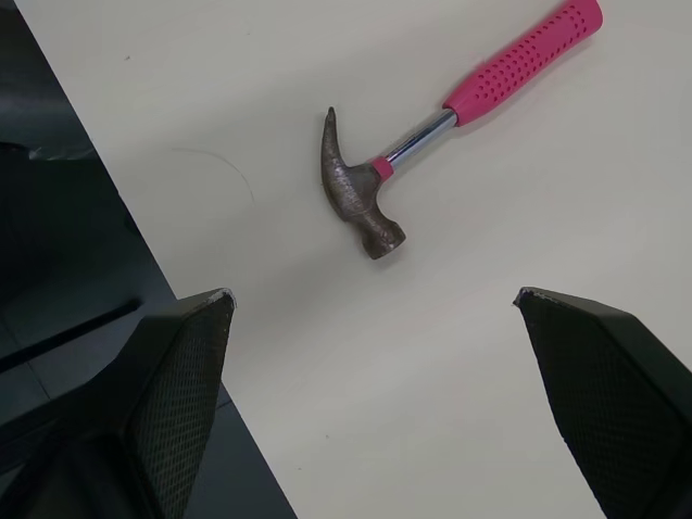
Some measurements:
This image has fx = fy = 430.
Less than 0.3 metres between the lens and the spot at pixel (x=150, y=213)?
yes
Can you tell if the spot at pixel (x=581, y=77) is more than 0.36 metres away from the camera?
no
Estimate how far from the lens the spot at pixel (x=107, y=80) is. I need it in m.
approx. 0.188 metres
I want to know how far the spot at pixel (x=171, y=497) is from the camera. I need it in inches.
approx. 2.6 inches
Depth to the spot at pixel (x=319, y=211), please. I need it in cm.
approx. 20.3 centimetres
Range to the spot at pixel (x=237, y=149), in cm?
approx. 19.7 centimetres
